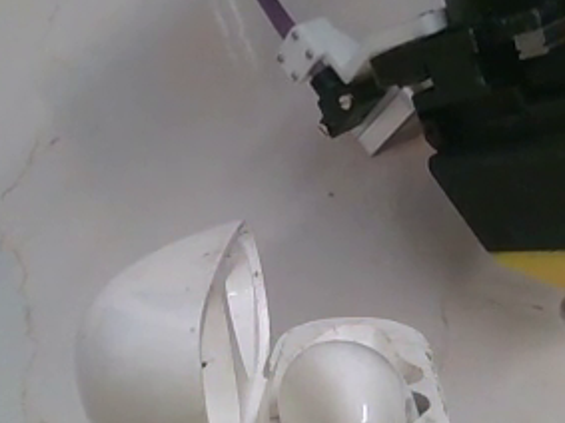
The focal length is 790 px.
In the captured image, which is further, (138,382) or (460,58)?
(460,58)

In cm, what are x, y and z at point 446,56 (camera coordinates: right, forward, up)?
(4.6, 21.8, 4.3)

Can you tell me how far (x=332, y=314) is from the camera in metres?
0.30

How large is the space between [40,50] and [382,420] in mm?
503

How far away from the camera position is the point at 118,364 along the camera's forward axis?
0.237 ft

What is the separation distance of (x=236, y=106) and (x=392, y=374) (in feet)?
1.18

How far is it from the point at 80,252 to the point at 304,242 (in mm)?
107

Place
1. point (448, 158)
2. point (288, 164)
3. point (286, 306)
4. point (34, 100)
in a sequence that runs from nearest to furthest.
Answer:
point (448, 158), point (286, 306), point (288, 164), point (34, 100)

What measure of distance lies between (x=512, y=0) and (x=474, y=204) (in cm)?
6.2

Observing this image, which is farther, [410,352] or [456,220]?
[456,220]

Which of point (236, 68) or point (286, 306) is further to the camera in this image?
point (236, 68)

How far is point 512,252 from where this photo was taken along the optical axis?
0.24 metres

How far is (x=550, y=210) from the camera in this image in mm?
225

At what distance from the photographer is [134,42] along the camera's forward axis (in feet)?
1.67

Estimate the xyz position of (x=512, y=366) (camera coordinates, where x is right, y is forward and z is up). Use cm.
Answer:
(8.0, 26.4, -5.4)

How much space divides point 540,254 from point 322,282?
0.10m

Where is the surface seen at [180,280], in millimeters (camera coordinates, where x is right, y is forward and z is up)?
(-10, 79, -7)

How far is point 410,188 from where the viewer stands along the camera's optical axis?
34.4cm

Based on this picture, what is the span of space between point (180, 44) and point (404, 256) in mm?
241

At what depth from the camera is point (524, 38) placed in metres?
0.20

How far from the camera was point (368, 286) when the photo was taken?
12.15 inches

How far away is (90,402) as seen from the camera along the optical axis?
75 millimetres

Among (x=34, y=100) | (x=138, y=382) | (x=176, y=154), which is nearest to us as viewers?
(x=138, y=382)
